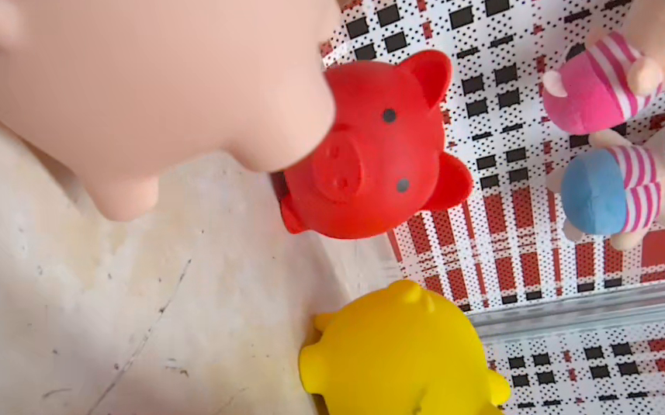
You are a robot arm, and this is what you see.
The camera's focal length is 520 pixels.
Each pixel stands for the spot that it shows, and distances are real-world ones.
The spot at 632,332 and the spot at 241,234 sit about 31.0 in from each other.
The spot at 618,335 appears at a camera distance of 34.8 in.
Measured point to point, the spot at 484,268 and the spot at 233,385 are 27.7 in apart.
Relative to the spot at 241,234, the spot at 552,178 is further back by 17.7 in.
